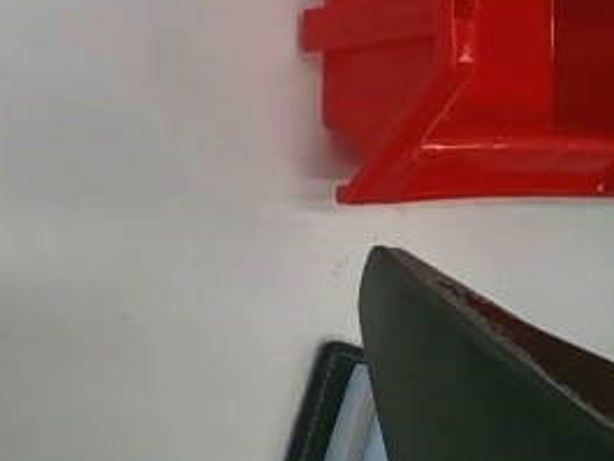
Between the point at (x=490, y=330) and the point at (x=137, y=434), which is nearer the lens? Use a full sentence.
Of the point at (x=137, y=434) and the point at (x=490, y=330), the camera is closer to the point at (x=490, y=330).
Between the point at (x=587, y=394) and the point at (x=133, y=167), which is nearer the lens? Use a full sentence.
Of the point at (x=133, y=167) and the point at (x=587, y=394), the camera is closer to the point at (x=587, y=394).
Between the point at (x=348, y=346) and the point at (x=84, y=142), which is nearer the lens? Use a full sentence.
Of the point at (x=84, y=142) and the point at (x=348, y=346), the camera is closer to the point at (x=84, y=142).
